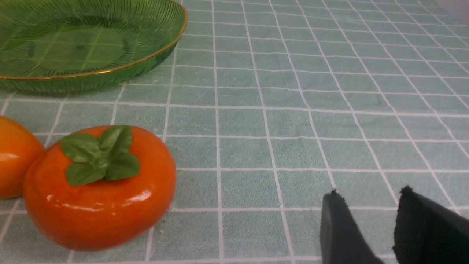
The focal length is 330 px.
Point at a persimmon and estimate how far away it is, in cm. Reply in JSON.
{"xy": [100, 184], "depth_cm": 19.0}
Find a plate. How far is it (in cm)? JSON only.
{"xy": [80, 45], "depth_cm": 39.6}
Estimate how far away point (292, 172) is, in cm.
28.2
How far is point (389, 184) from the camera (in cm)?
28.3
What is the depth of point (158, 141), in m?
0.236
